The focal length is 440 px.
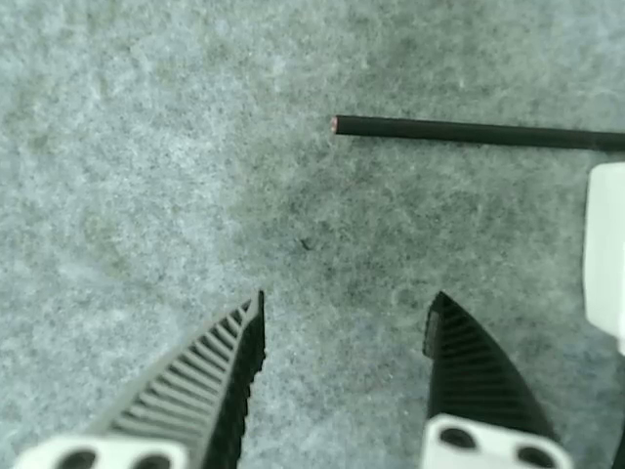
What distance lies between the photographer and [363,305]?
137mm

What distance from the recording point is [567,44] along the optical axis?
127mm

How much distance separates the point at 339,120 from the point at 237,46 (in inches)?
1.45

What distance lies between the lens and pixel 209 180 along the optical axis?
13.3 cm

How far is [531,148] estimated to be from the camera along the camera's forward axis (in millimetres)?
131

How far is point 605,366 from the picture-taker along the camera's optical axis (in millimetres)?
140

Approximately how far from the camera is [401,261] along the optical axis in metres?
0.14

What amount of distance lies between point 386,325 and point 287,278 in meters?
0.03

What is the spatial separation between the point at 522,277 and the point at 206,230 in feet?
0.32

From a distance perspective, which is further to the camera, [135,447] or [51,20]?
[51,20]

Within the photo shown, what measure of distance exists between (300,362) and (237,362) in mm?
50

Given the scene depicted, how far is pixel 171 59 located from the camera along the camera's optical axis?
0.13 m

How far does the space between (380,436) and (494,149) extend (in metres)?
0.10

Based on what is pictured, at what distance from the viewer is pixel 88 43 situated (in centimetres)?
12.8

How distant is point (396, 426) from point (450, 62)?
4.46 inches

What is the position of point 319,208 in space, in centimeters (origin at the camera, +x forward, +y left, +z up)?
(13.4, -0.3, 0.8)

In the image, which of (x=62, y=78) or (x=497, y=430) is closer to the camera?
(x=497, y=430)

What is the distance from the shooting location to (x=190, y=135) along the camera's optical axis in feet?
0.43

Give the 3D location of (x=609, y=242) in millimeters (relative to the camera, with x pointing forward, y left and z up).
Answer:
(122, -82, -2)

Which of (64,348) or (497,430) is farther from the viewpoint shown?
(64,348)

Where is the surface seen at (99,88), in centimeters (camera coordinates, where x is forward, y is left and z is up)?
(13.0, 6.2, 4.3)
